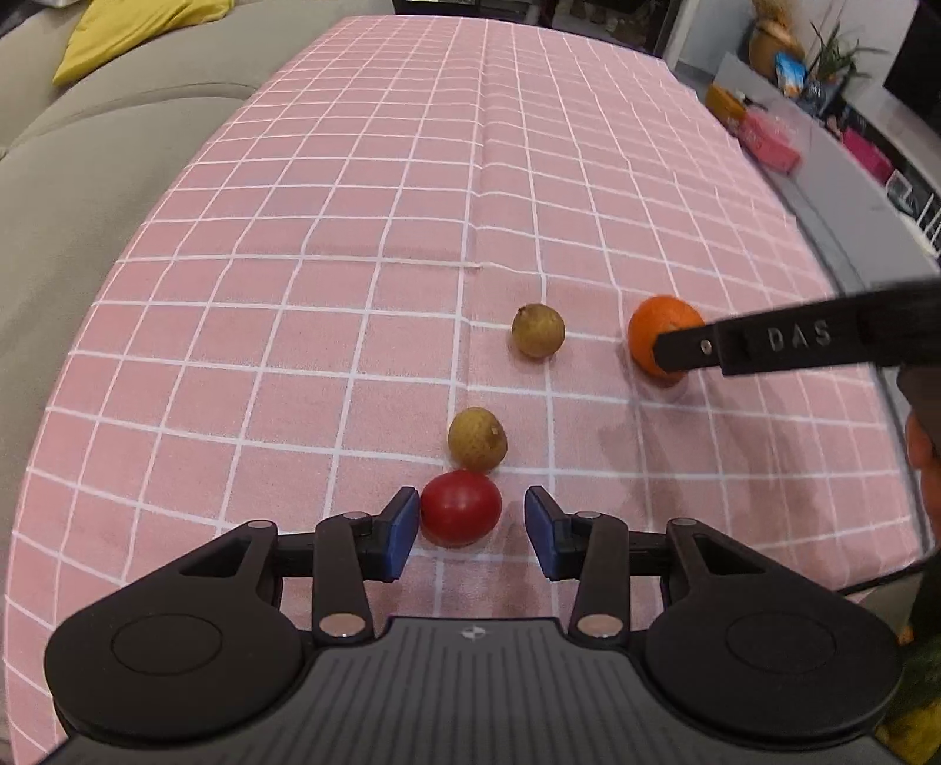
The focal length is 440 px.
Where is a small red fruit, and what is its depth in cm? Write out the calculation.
Pixel: (462, 503)
Edge pixels: (461, 469), (461, 546)
Size in pixels = 546 - 469 = 77 px
True size ~ 2.9 cm
Depth = focal length * true size / size in pixels = 440 * 2.9 / 77 = 16.6 cm
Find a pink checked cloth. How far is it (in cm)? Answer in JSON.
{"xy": [279, 354], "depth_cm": 20.2}
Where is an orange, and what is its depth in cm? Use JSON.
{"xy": [661, 314], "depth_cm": 20.1}
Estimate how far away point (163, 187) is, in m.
0.284
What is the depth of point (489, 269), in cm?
24.5
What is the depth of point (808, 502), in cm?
19.6
